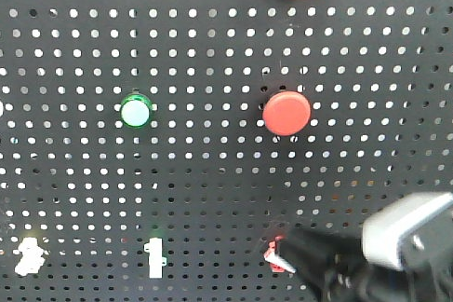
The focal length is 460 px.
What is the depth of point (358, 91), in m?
0.398
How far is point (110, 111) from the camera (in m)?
0.403
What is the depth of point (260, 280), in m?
0.487
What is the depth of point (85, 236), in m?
0.461
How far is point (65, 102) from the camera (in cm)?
39.5
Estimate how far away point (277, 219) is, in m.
0.453
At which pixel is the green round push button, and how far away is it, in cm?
(136, 111), 38.9 cm
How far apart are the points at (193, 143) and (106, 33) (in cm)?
12.2
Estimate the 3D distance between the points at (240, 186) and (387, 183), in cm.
14.4
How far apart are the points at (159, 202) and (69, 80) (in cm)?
14.3
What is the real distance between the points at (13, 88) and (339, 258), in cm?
31.4
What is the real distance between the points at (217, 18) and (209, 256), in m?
0.236
